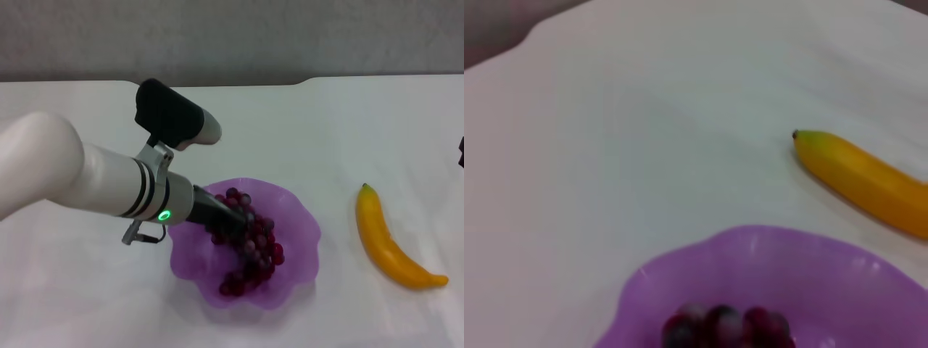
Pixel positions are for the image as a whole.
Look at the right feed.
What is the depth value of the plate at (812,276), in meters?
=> 0.271 m, roughly.
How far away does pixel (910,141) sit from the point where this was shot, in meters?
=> I'd say 0.417 m.
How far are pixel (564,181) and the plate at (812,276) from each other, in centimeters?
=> Looks like 20.0 cm.
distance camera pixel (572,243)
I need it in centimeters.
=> 31.2 cm or so.
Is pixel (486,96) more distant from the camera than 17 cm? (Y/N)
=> Y.
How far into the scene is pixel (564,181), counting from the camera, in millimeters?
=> 351 mm from the camera.
